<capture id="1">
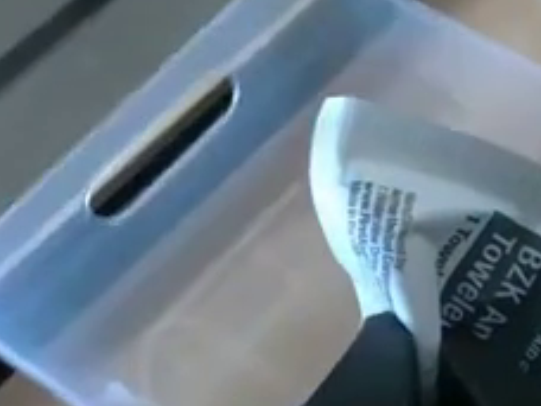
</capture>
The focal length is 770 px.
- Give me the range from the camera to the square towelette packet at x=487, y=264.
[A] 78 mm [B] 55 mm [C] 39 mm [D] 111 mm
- D
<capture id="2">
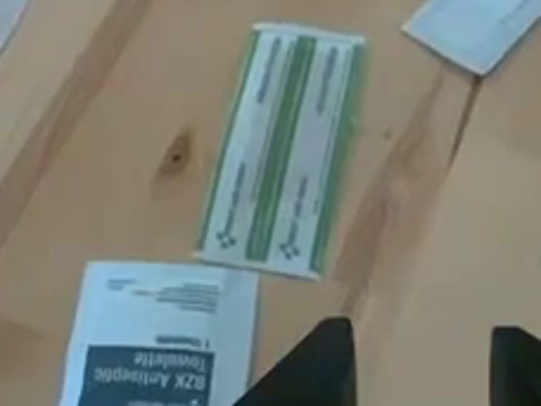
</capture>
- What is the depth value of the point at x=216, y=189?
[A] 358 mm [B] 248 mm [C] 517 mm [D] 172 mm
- B
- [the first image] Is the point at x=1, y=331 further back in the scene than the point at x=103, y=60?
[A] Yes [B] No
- B
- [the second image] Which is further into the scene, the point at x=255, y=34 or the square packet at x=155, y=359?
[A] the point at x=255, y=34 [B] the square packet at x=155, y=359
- A
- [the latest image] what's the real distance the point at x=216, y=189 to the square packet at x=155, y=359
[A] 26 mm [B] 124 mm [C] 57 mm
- C
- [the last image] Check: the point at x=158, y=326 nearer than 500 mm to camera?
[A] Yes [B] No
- A
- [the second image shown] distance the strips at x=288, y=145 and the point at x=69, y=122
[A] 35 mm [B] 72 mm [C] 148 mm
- B
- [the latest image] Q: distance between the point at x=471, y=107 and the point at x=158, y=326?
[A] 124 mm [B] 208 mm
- A
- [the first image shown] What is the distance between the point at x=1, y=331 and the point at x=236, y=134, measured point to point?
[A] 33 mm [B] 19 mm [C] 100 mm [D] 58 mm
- C
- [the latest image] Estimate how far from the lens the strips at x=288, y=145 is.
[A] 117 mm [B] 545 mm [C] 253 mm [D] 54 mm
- C
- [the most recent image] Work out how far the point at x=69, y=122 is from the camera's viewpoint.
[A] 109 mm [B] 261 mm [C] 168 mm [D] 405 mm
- B
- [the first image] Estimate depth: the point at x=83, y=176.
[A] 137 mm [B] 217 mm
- B
